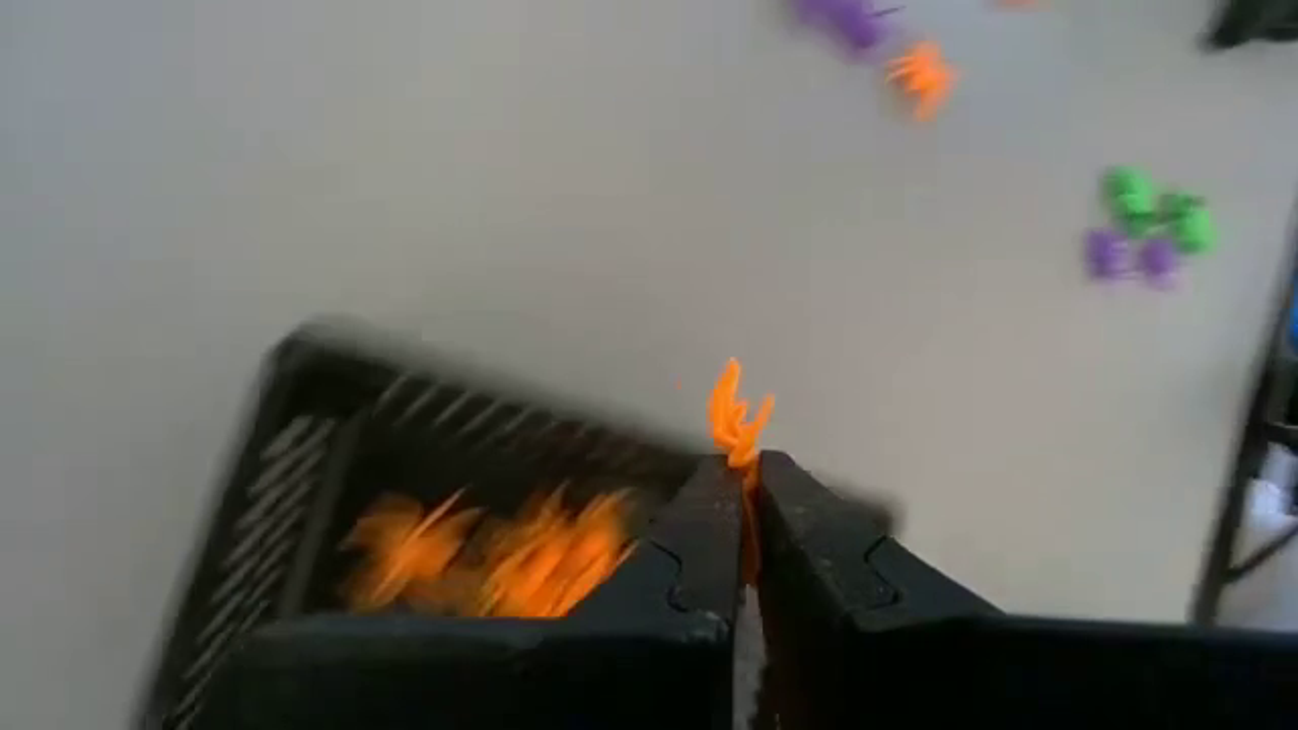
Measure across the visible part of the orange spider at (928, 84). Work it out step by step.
True size ≈ 2.4 cm
Endpoints: (907, 53), (940, 102)
Apparent size = √((940 - 907)² + (102 - 53)²) = 59 px
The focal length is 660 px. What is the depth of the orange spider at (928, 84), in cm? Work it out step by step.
Depth = focal length × true size / apparent size = 660 × 2.4 / 59 = 26.8 cm
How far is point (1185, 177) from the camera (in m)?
0.344
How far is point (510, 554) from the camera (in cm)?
17.7
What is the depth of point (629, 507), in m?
0.192
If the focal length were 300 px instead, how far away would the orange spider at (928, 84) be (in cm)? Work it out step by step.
Depth = focal length × true size / apparent size = 300 × 2.4 / 59 = 12.2 cm
